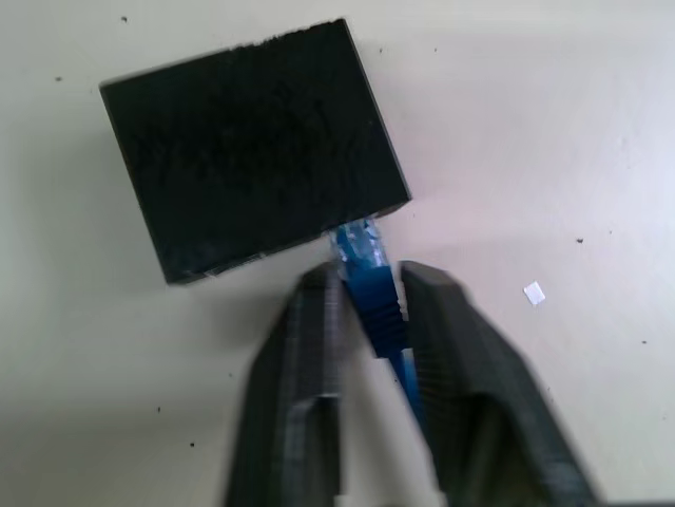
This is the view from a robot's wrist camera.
How wide is the small black box near x=256, y=148 from the gripper's point of view? Write numbers in words.
five centimetres
What's the distance to the small black box near x=256, y=148 from the camera position? Write numbers in words.
nine centimetres
